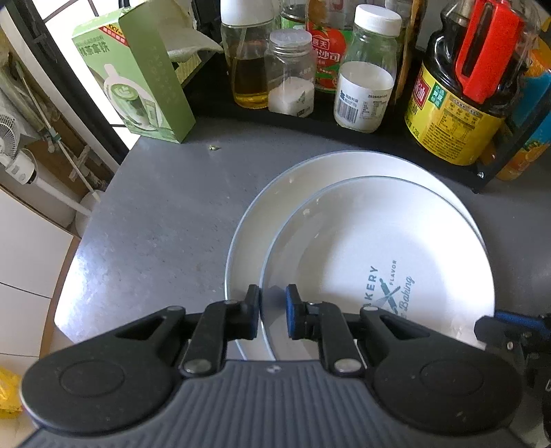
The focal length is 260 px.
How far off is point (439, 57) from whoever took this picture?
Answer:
5.8 in
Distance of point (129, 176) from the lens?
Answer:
10.4 in
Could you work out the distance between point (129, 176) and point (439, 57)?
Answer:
13.5 in
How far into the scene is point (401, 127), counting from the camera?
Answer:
9.5 in
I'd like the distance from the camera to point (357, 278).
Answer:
6.8 in
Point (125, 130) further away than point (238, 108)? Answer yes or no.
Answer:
yes
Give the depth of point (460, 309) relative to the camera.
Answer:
5.7 in
